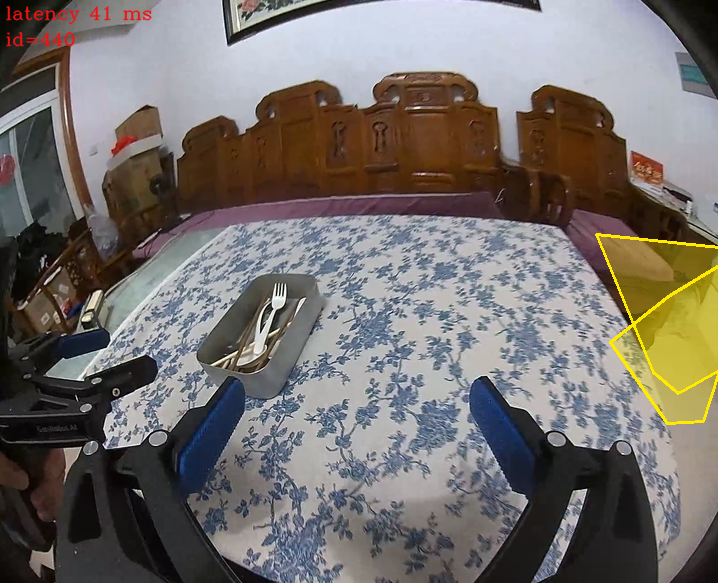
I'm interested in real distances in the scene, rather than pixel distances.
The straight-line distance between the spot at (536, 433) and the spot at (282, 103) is 1.712 m.
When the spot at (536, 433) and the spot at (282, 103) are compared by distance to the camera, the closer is the spot at (536, 433).
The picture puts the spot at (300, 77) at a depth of 1.187 m.
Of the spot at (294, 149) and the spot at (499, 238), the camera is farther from the spot at (294, 149).
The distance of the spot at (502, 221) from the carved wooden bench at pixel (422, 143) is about 0.751 m.
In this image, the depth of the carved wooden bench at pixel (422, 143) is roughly 1.200 m.
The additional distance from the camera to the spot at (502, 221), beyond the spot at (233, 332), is 0.271 m.
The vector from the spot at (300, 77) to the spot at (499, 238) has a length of 1.388 m.
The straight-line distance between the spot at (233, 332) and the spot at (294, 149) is 1.307 m.
